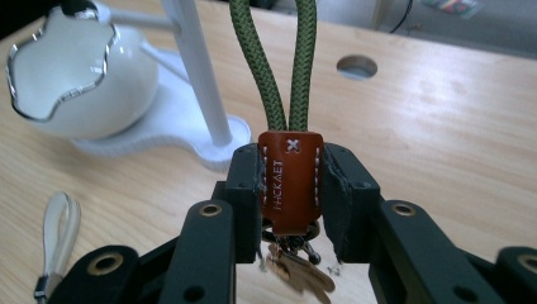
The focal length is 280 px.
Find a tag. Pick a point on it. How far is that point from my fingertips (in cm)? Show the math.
Where the fingertips would meet: at (289, 167), depth ≈ 11.2 cm
Tag: at (289, 148), depth ≈ 9.4 cm
Ahead = object depth - fingertip depth = 9.4 - 11.2 = -1.8 cm
Right of the fingertips ≈ -0.2 cm
Down from the fingertips ≈ -0.8 cm
Distance = sqrt(ahead^2 + right^2 + down^2) = sqrt((-1.8)^2 + (-0.2)^2 + (-0.8)^2) = 2.0 cm
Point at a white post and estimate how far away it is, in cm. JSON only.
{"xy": [194, 44], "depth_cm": 18.2}
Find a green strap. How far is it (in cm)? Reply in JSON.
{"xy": [276, 108], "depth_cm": 10.4}
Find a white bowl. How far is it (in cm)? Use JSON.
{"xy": [82, 76], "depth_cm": 30.4}
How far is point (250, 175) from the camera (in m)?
0.08
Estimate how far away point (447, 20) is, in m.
1.51
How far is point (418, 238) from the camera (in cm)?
6.0
